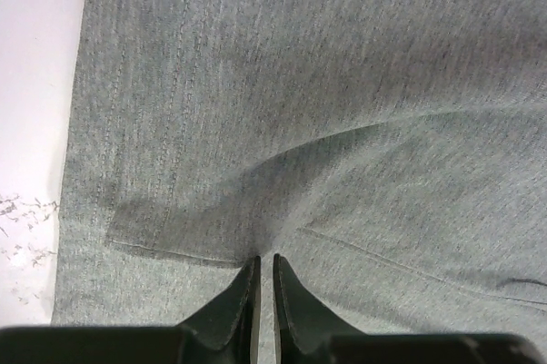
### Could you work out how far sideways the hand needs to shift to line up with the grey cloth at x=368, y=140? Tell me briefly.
1.6 in right, roughly.

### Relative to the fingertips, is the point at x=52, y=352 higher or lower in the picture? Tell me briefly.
In the picture, the point at x=52, y=352 appears lower than the fingertips.

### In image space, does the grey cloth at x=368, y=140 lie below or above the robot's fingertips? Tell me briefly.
The grey cloth at x=368, y=140 appears above the robot's fingertips in the frame.

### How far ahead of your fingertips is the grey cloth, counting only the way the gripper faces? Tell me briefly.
Estimated 1.3 in.

